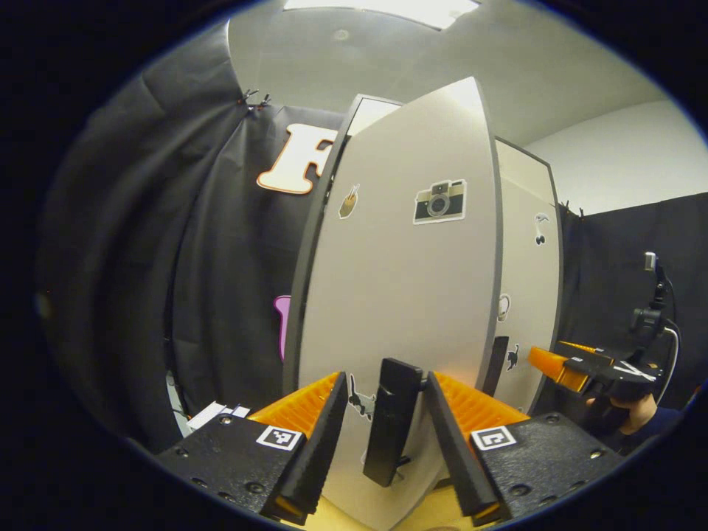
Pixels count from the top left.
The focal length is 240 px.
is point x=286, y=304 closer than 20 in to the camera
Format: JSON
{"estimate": false}
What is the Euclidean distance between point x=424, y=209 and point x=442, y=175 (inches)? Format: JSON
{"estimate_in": 1.5}
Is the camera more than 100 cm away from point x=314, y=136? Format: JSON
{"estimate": false}
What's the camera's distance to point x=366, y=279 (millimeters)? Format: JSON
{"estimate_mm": 222}
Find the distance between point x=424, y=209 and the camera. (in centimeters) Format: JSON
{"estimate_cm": 18.6}
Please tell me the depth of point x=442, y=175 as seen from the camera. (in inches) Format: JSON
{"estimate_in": 7.0}
